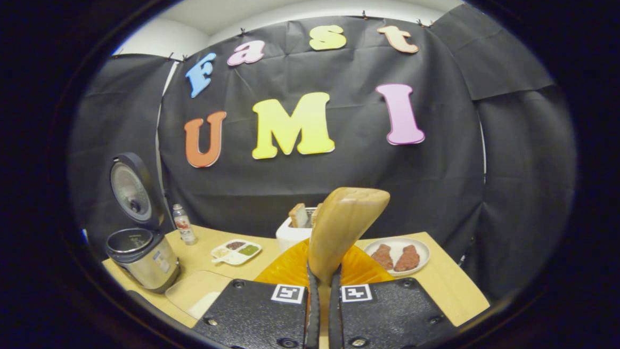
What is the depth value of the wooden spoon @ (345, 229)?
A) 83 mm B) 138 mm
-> A
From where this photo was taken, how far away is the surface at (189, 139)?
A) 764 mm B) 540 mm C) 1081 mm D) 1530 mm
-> A
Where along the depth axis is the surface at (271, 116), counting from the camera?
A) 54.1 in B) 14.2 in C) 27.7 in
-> C
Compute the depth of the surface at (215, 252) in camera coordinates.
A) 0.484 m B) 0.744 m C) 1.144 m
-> A
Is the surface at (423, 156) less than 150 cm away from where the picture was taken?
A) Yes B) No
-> A
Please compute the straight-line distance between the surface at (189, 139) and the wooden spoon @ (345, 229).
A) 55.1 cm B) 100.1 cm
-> B
